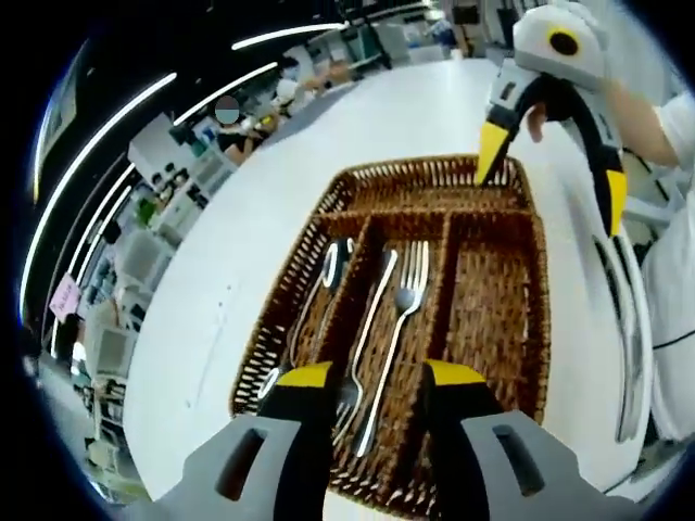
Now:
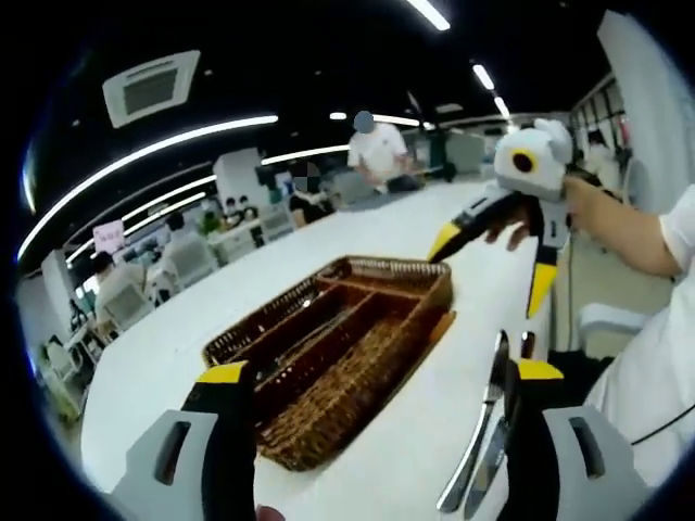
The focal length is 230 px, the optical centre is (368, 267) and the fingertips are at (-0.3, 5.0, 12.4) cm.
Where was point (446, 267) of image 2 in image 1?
[515, 163]
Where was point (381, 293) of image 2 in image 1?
[459, 214]
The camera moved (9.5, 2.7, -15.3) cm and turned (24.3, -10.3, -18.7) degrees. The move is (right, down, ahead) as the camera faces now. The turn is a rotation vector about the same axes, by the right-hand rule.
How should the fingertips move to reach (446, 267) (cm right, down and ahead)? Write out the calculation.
In image 1: (515, 163)
Lens distortion: too large to triangulate
Depth ≈ 33.5 cm
Right of the camera ≈ 11.8 cm
Down from the camera ≈ 0.0 cm
Offset = (right, down, depth) − fingertips = (11.8, 0.0, 33.5) − (-0.3, 5.0, 12.4) = (12.1, -5.0, 21.1) cm
Would the fingertips close on that exact spot? no
